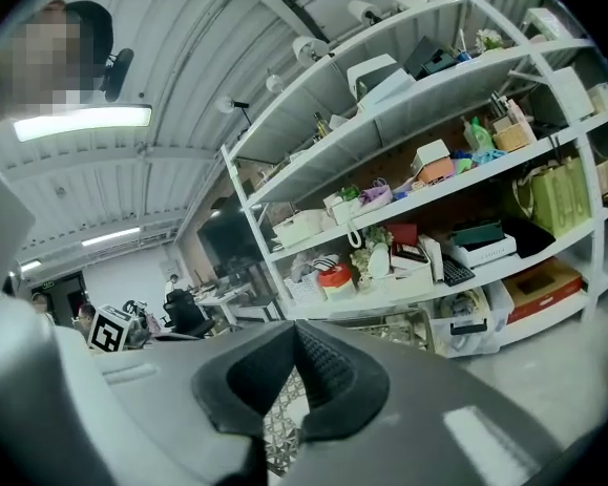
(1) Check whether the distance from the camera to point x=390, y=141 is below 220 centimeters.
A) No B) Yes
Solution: B
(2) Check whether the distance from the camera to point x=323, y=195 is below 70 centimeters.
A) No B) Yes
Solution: A
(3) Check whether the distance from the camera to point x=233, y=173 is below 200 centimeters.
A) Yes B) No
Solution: A
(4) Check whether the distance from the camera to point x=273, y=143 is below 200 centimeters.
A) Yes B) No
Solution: A
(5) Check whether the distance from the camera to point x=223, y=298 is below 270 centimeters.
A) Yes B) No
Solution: A
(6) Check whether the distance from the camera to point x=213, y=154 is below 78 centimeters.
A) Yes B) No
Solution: B
